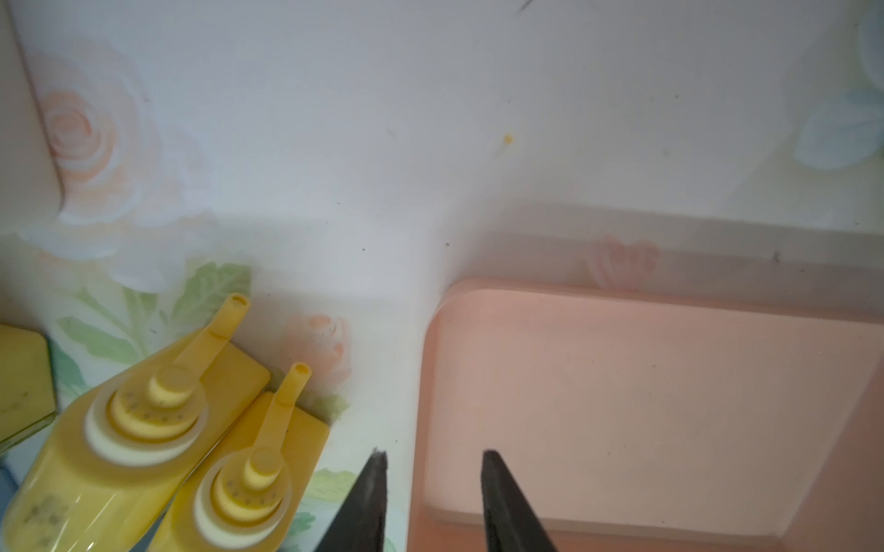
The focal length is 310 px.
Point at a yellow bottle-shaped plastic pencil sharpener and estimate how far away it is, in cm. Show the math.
Position in the image: (133, 435)
Endpoints: (87, 393), (187, 475)
Apparent span = √((187 − 87)² + (475 − 393)²) = 129 px
Physical span ≈ 4.7 cm
Depth = focal length × physical span / apparent span = 310 × 4.7 / 129 = 11.3 cm
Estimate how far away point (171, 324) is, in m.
0.176
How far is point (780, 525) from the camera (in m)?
0.206
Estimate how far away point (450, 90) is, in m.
0.142
